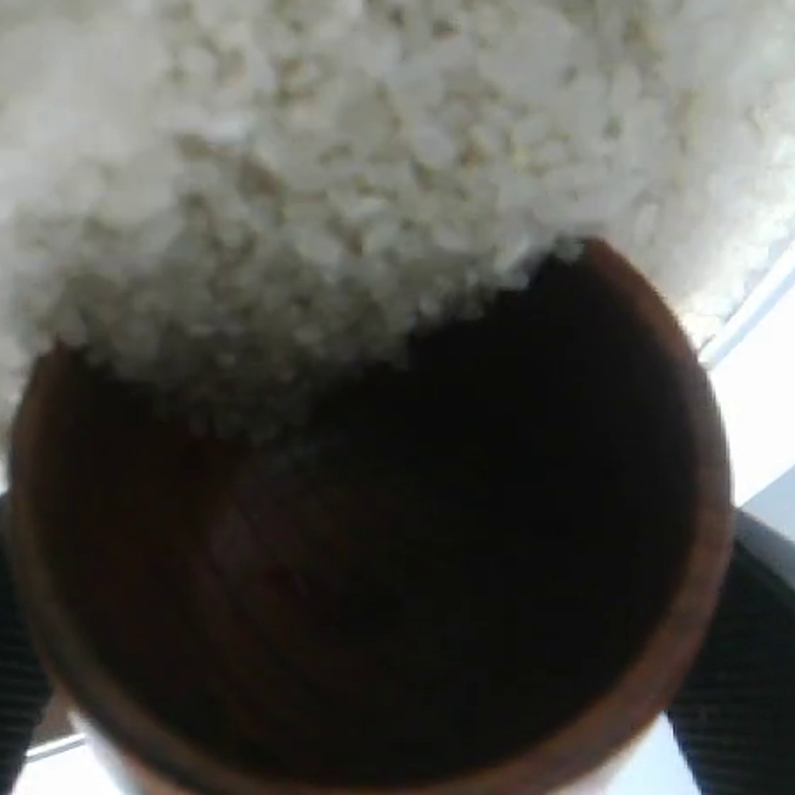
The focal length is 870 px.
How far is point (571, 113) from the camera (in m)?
0.088
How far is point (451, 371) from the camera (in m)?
0.118
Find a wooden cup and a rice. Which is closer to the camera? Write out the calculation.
Wooden cup: pixel (472, 548), depth ≈ 12.2 cm
Rice: pixel (216, 166), depth ≈ 7.9 cm
Depths: 7.9 < 12.2
Closer: rice
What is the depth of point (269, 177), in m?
0.082
